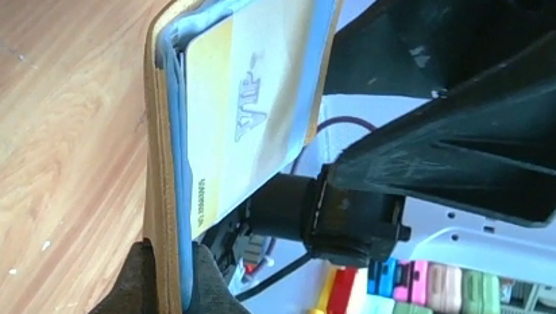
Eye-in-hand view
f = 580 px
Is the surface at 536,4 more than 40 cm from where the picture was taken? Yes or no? No.
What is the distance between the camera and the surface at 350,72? Approximately 10.2 in.
